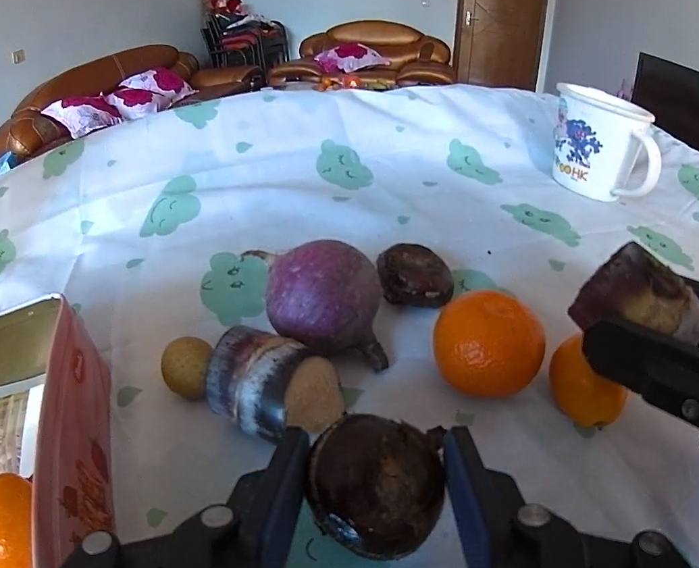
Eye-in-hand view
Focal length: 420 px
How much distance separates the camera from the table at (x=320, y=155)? 35.1 cm
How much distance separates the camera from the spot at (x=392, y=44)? 325.4 cm
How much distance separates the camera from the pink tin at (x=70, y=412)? 12.0 cm
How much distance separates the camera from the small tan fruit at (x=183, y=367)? 15.5 cm
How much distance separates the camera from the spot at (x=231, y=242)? 26.1 cm
